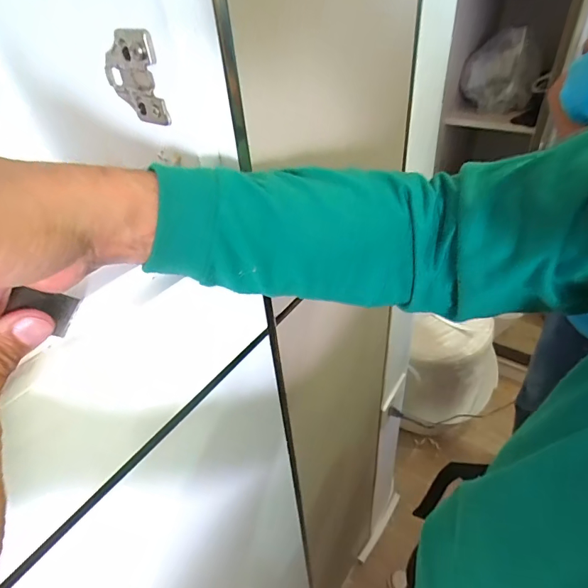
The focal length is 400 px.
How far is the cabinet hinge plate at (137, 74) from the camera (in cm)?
25.7
